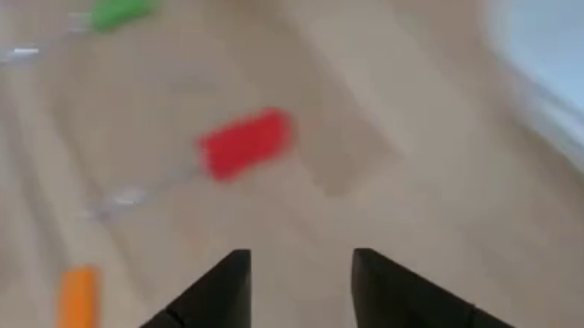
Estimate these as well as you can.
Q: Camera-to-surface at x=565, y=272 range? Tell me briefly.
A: 23.8 centimeters, roughly.
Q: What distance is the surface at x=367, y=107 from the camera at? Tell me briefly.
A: Close to 29.2 centimeters.
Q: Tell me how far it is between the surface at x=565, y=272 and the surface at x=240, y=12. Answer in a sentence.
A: That's roughly 25.3 centimeters.
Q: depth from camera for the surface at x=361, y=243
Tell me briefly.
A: Close to 27.5 centimeters.
